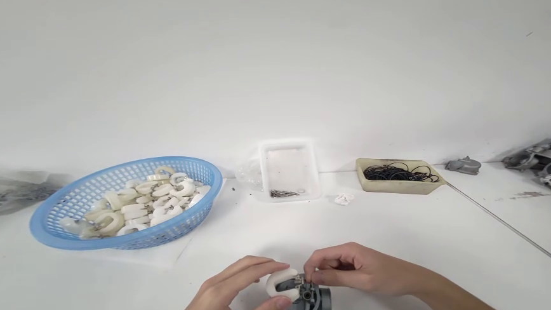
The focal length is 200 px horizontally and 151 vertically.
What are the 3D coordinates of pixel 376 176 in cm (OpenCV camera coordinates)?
(25.0, 7.0, 48.0)

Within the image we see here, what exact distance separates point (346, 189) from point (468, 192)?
11.30 inches

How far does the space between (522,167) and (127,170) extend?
3.251 feet

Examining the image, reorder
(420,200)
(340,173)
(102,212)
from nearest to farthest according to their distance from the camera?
(102,212)
(420,200)
(340,173)

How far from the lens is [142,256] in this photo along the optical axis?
32.1cm

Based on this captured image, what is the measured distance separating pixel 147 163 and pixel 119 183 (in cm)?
7.9

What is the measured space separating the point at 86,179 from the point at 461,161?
2.886 feet

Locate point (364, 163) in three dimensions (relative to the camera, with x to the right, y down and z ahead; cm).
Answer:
(23.1, 2.9, 51.0)

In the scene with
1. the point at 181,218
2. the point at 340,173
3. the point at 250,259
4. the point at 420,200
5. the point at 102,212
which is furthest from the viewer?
the point at 340,173

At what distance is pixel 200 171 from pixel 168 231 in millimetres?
183

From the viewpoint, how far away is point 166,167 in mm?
478

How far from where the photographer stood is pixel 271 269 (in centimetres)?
20.3

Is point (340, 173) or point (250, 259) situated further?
point (340, 173)

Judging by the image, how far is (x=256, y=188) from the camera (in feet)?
1.589

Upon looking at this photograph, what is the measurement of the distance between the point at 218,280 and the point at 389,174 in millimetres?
454

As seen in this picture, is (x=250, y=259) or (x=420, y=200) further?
(x=420, y=200)

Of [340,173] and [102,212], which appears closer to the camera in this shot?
[102,212]

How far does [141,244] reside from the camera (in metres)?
0.301

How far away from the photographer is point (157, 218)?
1.039 ft

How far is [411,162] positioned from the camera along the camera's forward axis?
506mm

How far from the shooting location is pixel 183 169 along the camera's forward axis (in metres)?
0.473

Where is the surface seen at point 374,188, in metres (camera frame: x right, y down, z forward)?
(0.230, 0.102, 0.444)

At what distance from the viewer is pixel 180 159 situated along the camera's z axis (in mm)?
468
